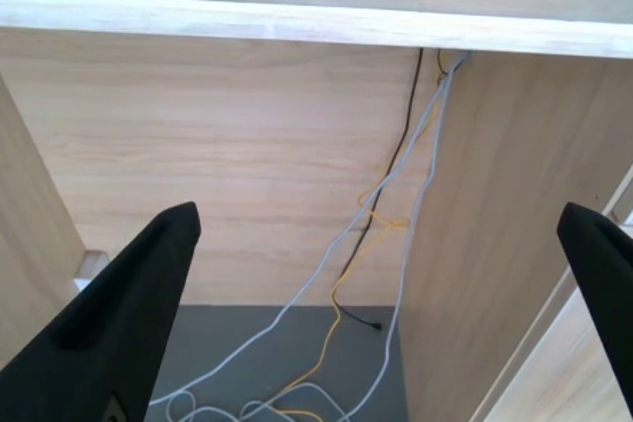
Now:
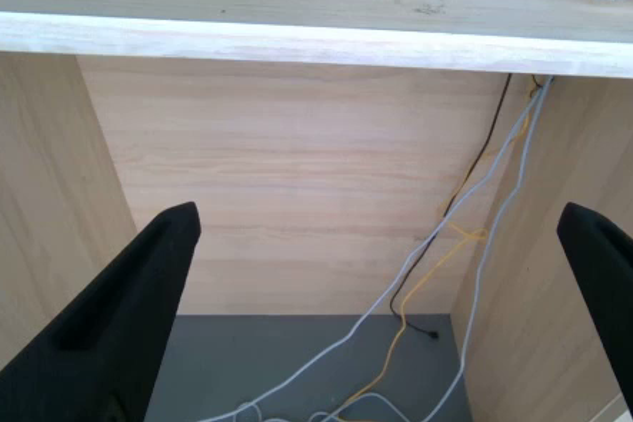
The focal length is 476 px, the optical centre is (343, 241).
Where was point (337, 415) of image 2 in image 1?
[271, 404]
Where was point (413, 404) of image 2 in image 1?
[346, 393]
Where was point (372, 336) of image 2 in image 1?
[308, 327]
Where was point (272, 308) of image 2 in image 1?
[216, 297]
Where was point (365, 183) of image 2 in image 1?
[289, 172]
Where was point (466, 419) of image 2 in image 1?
[400, 411]
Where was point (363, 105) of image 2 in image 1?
[277, 93]
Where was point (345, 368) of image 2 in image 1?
[283, 358]
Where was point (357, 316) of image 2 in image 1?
[295, 307]
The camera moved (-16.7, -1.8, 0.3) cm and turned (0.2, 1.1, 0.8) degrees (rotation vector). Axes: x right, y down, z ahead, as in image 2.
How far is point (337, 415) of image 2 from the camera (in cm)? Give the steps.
In image 1: (271, 404)
Lens distortion: small
Without the rotation = (271, 404) rotated by (-0.2, -1.1, -0.8) degrees = (264, 407)
Disparity in x = 264 − 337 = -73 px
Pixels from centre = 264 − 343 = -79 px
Depth = (focal length × move right − pixels from centre × move ahead) ÷ disparity = (476 × (-16.7) − (-79) × 0.3) ÷ (-73) = (-7949.2 − (-23.7)) ÷ (-73) = -7925.5 ÷ (-73) = 108.6 cm
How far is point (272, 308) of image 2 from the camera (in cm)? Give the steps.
In image 1: (216, 297)
Lens distortion: small
Without the rotation = (216, 297) rotated by (-0.2, -1.1, -0.8) degrees = (207, 301)
Disparity in x = 207 − 272 = -65 px
Pixels from centre = 207 − 343 = -136 px
Depth = (focal length × move right − pixels from centre × move ahead) ÷ disparity = (476 × (-16.7) − (-136) × 0.3) ÷ (-65) = (-7949.2 − (-40.8)) ÷ (-65) = -7908.4 ÷ (-65) = 121.7 cm
